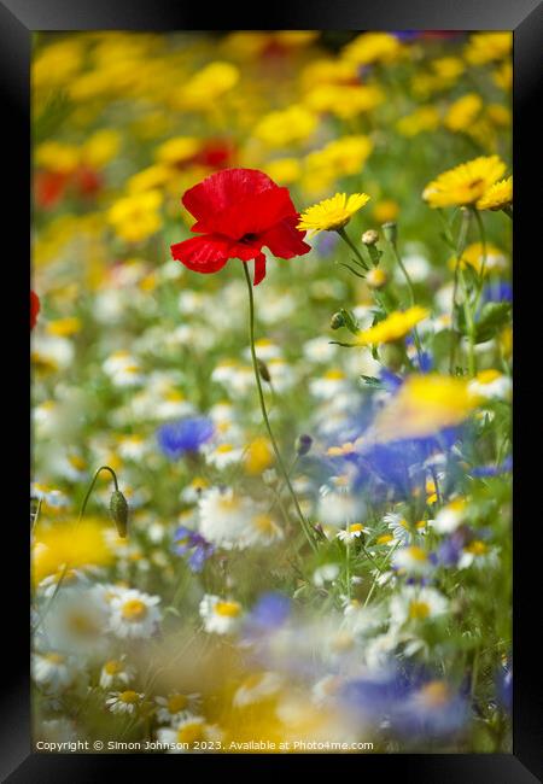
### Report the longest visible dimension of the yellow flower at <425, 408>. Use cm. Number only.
4.7

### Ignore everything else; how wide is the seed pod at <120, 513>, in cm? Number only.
0.8

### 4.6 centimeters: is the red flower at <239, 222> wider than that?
Yes

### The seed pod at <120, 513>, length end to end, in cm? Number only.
2.2

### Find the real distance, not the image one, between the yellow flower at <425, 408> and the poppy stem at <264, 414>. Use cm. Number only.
7.5

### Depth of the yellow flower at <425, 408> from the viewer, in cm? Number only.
77.9

